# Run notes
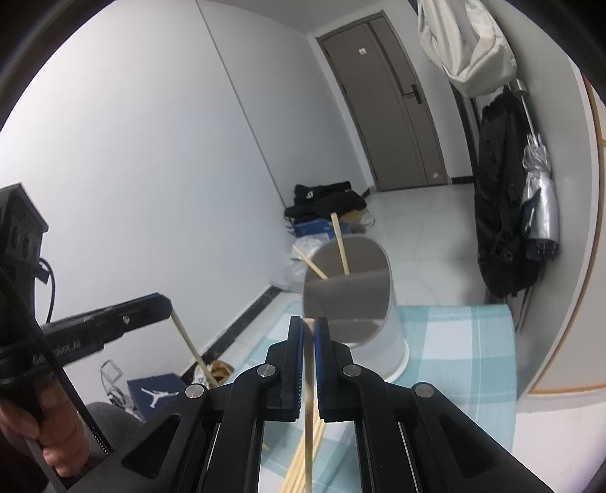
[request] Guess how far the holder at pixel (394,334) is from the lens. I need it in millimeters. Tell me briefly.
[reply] It's roughly 242 mm from the lens.
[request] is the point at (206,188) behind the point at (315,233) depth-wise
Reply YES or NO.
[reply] NO
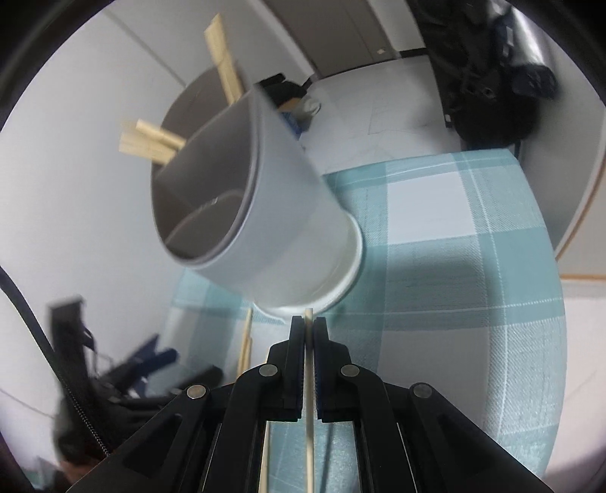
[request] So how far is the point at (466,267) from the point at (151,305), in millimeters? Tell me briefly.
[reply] Around 1122 mm, point to point.
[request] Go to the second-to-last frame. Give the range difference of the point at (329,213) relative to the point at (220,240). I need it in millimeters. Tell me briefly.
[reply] It's 218 mm deeper.
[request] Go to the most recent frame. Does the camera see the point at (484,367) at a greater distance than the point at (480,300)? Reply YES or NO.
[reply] NO
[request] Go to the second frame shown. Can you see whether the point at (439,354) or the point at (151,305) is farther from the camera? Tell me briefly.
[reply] I'd go with the point at (151,305).
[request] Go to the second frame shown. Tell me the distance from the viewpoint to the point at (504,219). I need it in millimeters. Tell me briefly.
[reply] It's 130 mm away.
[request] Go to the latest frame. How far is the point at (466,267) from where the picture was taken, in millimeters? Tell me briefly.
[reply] 135 mm from the camera.
